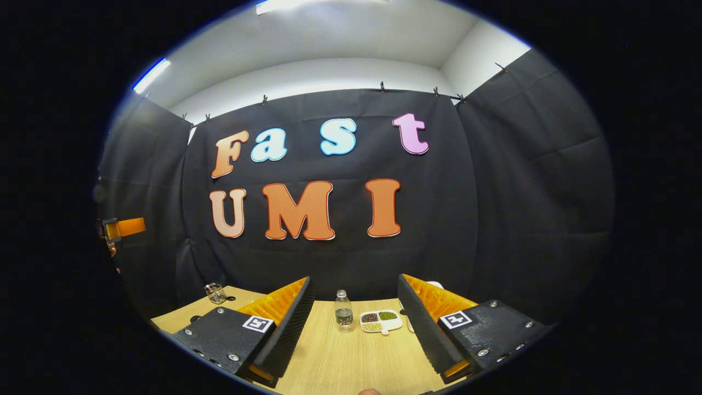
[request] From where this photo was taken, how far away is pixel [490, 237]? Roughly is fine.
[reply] 668mm.
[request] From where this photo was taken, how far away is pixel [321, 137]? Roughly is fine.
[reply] 821mm.
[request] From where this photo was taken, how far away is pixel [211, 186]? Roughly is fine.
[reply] 779mm.
